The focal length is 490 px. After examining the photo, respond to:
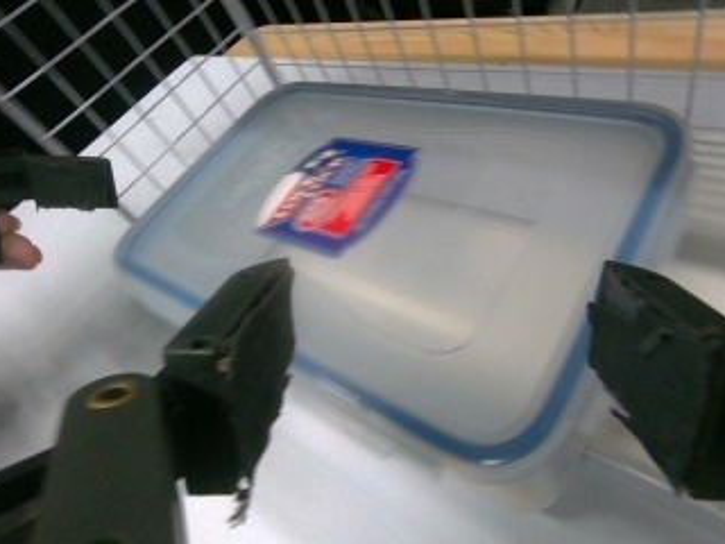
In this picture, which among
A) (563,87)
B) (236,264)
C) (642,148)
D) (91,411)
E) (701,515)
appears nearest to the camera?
(91,411)

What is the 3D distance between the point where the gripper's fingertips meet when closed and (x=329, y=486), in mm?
123

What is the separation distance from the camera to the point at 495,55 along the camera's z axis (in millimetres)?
338

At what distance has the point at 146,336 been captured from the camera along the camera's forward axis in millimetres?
301

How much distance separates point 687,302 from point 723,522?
11.4cm

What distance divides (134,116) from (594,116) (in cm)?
48.4

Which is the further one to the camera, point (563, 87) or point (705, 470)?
point (563, 87)

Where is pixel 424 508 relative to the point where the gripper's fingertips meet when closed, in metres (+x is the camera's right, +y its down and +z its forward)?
(0.007, 0.081, 0.069)

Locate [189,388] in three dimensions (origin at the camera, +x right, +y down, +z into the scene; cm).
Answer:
(-2.4, 1.6, 7.0)

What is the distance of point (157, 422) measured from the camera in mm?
62

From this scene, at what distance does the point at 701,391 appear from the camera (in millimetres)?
65

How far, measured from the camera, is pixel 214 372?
0.068 metres

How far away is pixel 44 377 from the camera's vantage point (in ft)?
1.022

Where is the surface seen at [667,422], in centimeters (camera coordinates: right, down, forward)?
(4.7, 2.3, 7.2)

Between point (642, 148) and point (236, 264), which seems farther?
point (236, 264)

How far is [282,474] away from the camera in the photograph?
0.692 ft

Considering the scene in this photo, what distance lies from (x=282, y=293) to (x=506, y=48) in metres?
0.316

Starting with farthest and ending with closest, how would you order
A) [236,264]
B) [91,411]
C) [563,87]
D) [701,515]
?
[563,87]
[236,264]
[701,515]
[91,411]

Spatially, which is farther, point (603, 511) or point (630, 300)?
point (603, 511)

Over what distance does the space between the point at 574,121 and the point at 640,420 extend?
5.86 inches

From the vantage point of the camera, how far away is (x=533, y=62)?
31.5 centimetres

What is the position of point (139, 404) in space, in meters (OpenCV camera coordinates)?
(-0.029, 0.017, 0.066)

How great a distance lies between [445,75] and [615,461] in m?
0.276

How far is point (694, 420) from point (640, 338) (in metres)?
0.016

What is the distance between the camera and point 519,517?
16.6 cm

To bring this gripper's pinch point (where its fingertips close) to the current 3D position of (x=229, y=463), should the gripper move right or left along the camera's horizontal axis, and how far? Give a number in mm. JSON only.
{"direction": "left", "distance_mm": 35}

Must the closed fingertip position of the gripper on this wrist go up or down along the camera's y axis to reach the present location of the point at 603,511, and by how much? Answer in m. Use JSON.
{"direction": "down", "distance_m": 0.073}
